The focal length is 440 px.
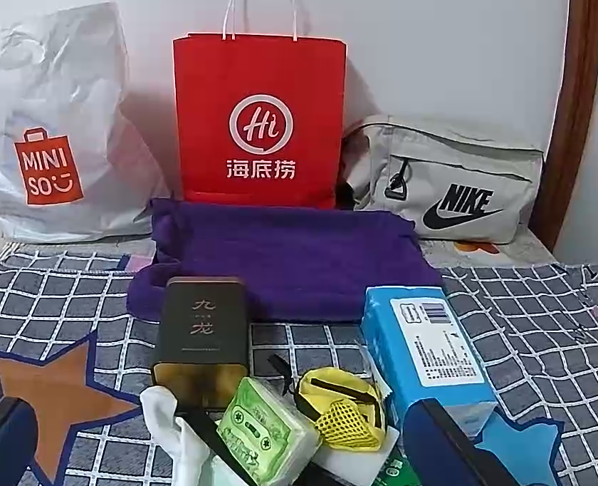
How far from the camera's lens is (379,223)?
63.7cm

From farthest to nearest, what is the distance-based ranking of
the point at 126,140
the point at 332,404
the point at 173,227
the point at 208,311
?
the point at 173,227 > the point at 126,140 > the point at 208,311 > the point at 332,404

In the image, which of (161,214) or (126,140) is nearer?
(126,140)

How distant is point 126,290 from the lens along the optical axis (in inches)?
19.35

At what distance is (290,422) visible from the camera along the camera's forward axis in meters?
0.278

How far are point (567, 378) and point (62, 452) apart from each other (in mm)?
538

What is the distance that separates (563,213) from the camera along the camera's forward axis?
0.813 meters

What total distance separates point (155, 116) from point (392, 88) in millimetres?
399

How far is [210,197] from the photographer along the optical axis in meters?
0.631

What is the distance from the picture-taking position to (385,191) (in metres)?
0.656

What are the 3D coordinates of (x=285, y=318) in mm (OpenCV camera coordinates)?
(-14, 81, 469)

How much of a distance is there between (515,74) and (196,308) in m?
0.722

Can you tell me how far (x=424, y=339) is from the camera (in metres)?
0.389

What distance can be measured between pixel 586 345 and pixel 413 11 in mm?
564

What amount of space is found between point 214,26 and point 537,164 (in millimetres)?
580

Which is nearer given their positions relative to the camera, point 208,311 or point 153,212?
point 208,311

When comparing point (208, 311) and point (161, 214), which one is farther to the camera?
point (161, 214)

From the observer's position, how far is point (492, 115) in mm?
755

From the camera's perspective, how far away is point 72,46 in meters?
0.420

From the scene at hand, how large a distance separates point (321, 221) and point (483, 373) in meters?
0.340

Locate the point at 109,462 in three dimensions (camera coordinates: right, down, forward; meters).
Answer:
(-0.147, 0.177, 0.295)

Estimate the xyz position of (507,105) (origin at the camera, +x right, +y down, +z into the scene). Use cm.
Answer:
(41.0, -26.5, 74.8)

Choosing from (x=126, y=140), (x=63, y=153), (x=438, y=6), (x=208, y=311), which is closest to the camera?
(x=208, y=311)
